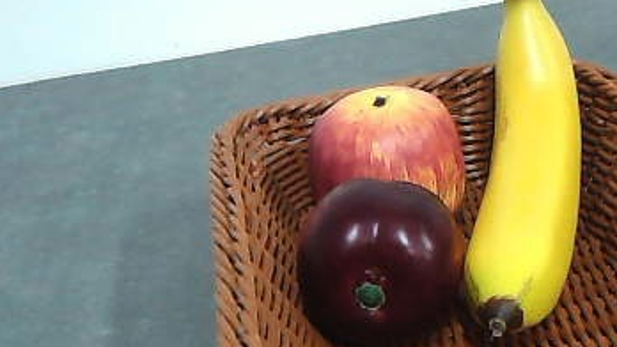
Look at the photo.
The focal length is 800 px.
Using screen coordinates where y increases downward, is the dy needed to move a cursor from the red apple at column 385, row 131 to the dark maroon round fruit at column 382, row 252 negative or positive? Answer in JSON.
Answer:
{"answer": "positive"}
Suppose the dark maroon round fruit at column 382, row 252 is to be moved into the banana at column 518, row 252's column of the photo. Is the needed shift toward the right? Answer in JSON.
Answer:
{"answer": "yes"}
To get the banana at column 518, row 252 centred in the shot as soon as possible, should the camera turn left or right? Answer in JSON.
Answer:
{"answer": "right"}
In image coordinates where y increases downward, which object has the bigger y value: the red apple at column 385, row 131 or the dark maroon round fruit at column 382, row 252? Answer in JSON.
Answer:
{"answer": "the dark maroon round fruit"}
